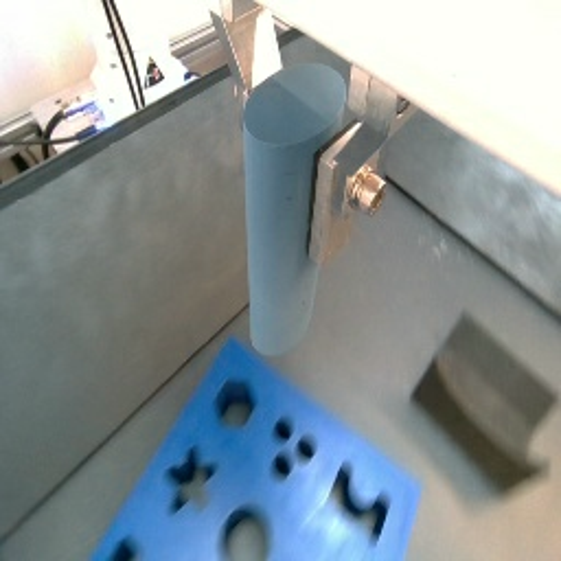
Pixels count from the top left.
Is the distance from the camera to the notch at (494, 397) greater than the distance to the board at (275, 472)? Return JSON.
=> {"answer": true}
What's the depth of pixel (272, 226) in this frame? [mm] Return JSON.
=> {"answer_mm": 135}
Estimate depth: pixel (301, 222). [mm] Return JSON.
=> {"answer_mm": 134}
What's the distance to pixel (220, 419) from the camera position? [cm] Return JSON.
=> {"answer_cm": 37.9}
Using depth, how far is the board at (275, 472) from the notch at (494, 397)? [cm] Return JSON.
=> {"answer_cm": 27.8}
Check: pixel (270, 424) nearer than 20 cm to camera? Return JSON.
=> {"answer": false}
